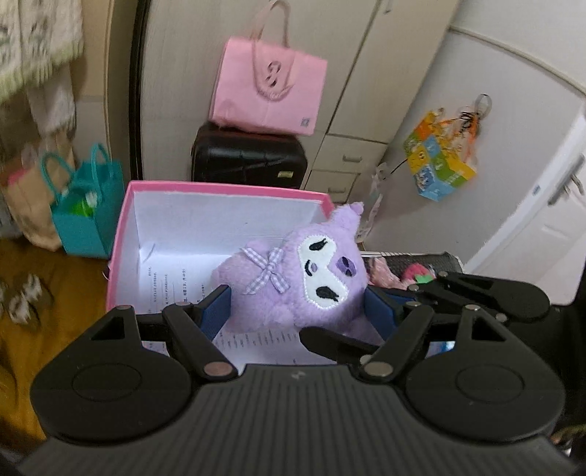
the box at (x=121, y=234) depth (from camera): 7.2in
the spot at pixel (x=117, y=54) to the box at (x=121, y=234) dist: 38.1in
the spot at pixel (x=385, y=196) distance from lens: 49.3in
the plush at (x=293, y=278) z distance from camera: 5.9in
